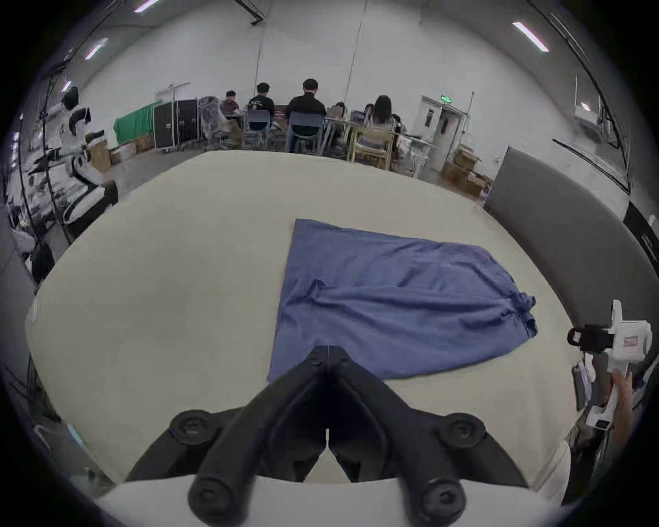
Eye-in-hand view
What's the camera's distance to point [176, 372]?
181 mm
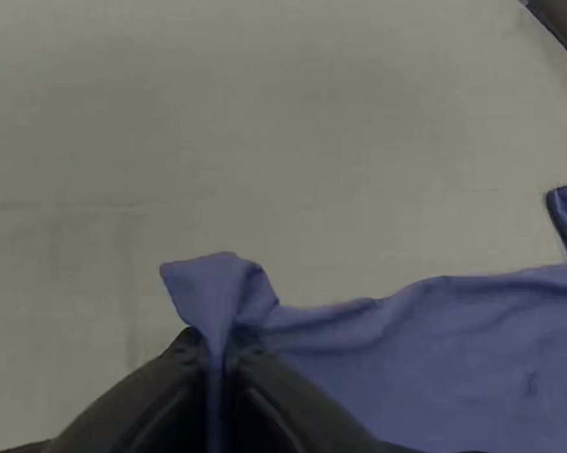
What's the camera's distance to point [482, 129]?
394 mm
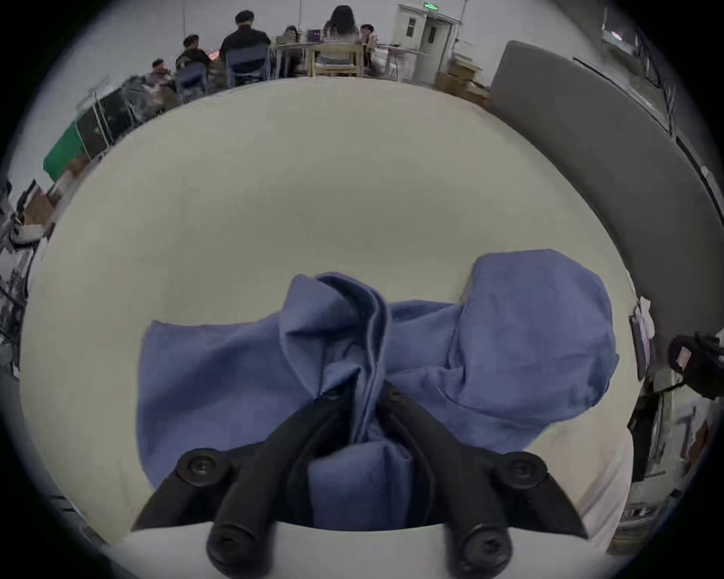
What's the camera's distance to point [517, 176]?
335 mm
